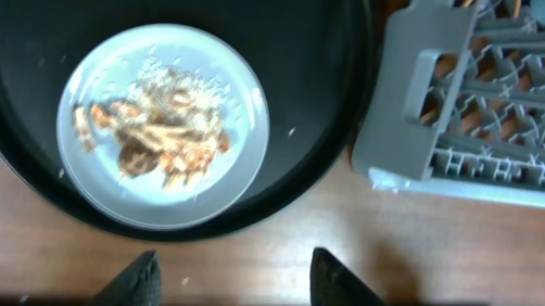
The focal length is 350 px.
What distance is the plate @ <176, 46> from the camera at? 31.4 centimetres
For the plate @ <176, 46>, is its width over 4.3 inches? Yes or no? yes
